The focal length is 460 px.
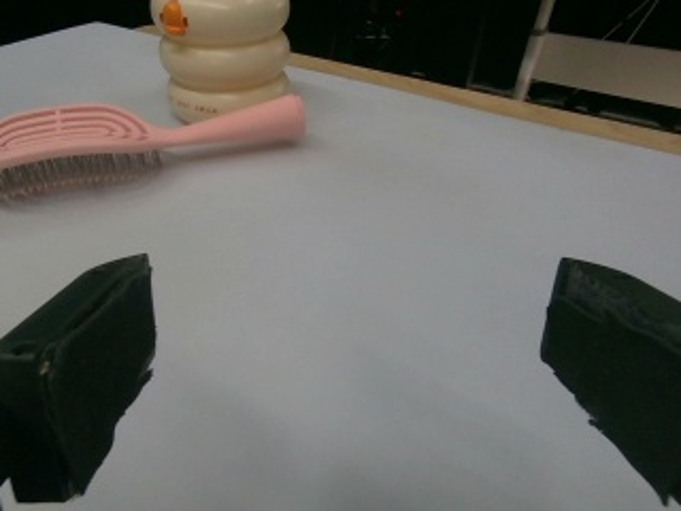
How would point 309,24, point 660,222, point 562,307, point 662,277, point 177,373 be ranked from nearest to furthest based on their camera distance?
point 562,307 → point 177,373 → point 662,277 → point 660,222 → point 309,24

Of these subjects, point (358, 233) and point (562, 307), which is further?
point (358, 233)

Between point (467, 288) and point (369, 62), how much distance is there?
175.0 cm

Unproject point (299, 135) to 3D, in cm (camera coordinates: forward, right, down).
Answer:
(34.2, -3.1, -8.9)

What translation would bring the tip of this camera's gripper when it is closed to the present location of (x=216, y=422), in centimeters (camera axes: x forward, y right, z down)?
(6.0, -4.7, 5.7)

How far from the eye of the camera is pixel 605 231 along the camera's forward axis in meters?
0.283

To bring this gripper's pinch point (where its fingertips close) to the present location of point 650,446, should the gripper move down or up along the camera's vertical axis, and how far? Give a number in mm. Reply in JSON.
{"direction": "down", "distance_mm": 21}

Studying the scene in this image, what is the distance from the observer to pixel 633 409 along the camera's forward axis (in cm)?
7.3

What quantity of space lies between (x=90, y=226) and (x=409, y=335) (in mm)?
192

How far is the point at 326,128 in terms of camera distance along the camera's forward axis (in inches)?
14.74

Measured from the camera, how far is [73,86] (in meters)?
0.425

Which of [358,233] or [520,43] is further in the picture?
[520,43]

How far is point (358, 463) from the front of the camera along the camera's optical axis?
0.166 meters

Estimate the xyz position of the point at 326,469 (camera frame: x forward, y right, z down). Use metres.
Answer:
(0.163, -0.005, 0.075)

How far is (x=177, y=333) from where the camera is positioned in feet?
0.672

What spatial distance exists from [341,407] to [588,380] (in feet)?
0.378

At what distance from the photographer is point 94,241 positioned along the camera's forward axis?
0.251 metres

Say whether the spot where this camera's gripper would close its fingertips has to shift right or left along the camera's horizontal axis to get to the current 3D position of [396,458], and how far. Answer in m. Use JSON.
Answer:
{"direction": "right", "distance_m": 0.021}

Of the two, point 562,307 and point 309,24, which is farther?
point 309,24

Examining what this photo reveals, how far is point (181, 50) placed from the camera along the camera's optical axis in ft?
1.063

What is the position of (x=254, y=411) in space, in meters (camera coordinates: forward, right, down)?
(0.178, -0.034, 0.061)

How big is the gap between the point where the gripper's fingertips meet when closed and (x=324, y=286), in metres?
0.122

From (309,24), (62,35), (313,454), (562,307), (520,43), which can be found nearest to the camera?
(562,307)

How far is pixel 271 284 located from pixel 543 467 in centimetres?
13.8

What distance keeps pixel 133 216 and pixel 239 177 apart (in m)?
0.075

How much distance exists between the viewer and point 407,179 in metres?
0.319

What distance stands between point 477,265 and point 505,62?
5.361 feet
